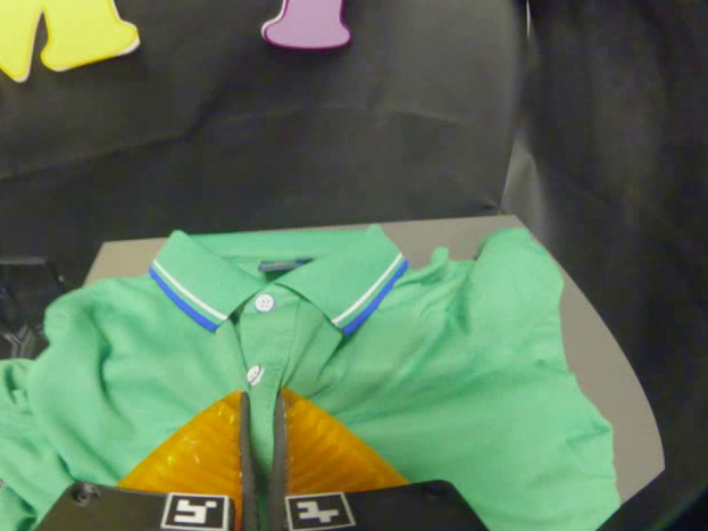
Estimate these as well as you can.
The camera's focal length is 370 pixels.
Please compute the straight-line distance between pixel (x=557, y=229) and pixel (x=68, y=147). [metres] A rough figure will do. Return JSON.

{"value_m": 0.84}

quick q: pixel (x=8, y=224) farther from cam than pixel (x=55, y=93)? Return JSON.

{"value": true}

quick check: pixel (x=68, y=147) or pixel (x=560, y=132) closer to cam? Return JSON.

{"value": "pixel (x=68, y=147)"}

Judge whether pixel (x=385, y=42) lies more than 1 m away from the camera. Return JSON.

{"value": false}

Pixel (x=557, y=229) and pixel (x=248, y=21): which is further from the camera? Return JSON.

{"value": "pixel (x=557, y=229)"}

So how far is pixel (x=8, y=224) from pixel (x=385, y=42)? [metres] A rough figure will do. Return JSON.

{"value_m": 0.77}

